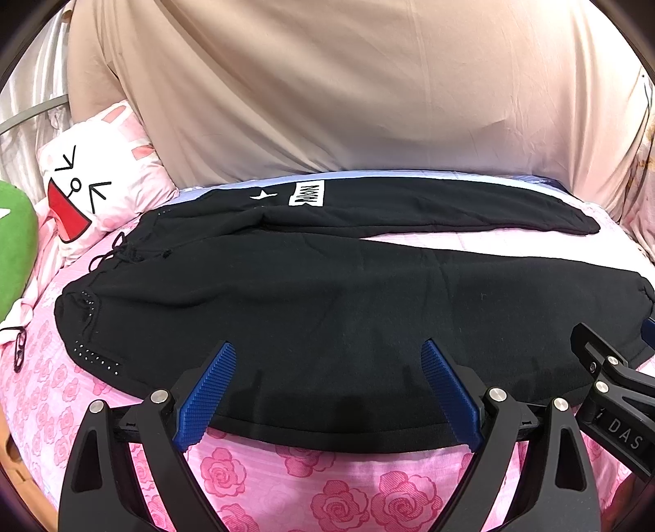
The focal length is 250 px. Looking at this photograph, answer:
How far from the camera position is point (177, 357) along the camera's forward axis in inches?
7.05

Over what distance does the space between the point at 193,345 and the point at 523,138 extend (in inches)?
26.14

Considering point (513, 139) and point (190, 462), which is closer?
point (190, 462)

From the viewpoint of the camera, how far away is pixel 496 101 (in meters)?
0.306

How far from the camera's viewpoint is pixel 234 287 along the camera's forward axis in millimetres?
227

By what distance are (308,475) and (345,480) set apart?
0.021 m

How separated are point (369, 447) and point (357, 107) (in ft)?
1.554

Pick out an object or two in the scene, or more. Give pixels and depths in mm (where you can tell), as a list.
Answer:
- cartoon-face pillow (94,184)
- pants (328,295): 216 mm

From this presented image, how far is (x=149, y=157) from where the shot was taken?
48.7 cm

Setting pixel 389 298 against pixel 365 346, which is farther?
pixel 389 298

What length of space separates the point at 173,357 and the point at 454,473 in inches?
8.84

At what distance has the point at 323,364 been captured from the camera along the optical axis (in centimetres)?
16.8

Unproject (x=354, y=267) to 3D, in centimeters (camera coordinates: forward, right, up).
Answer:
(24.1, 2.5, 0.7)

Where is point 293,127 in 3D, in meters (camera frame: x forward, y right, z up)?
(0.436, -0.070, 0.293)

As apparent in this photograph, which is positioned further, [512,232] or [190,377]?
[512,232]

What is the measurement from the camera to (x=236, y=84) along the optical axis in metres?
0.362

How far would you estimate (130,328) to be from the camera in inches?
8.02

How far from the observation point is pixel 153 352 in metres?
0.183
